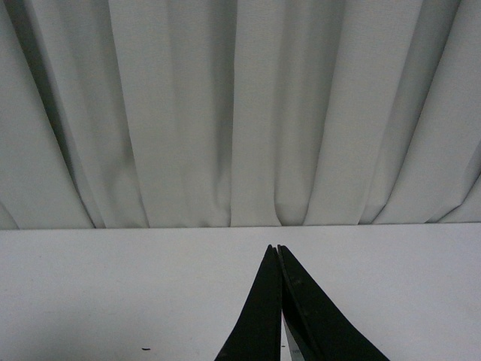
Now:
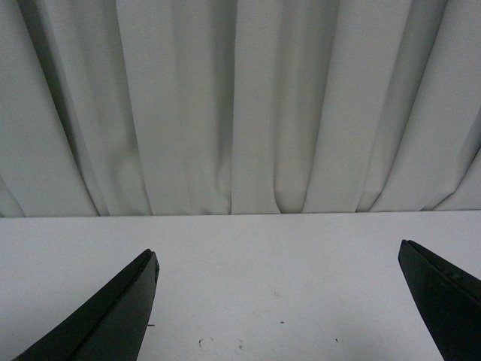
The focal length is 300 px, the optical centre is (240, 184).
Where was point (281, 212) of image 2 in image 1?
[282, 224]
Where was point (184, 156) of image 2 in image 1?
[182, 168]
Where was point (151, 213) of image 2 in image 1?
[148, 225]
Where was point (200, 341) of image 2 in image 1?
out of view
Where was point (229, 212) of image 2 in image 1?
[228, 224]
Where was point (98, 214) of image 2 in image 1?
[94, 226]
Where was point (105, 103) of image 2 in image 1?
[100, 113]
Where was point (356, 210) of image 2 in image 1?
[359, 223]
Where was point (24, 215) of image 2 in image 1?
[17, 227]
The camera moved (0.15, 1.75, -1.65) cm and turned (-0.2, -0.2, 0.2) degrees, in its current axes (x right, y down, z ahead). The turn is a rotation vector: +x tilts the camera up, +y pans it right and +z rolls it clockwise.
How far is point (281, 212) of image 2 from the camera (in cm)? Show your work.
Match in image 1: (282, 224)
Lens distortion: small
Without the rotation = (282, 224) rotated by (0.2, 0.2, -0.2) degrees = (283, 223)
Shift in y = 223 - 212 = 11 px
Pixels from centre = 223 - 184 = 39 px
Depth = (focal length × move down - pixels from centre × move ahead) / shift = (300 × 1.75 - 39 × (-1.65)) / 11 = (525 - (-64.35)) / 11 = 589.35 / 11 = 53.6 cm
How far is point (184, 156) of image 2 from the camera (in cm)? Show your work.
Match in image 1: (182, 168)
Lens distortion: small
Without the rotation = (182, 168) rotated by (0.2, 0.2, -0.2) degrees = (183, 167)
Shift in y = 167 - 156 = 11 px
Pixels from centre = 167 - 184 = -17 px
Depth = (focal length × move down - pixels from centre × move ahead) / shift = (300 × 1.75 - (-17) × (-1.65)) / 11 = (525 - 28.05) / 11 = 496.95 / 11 = 45.2 cm
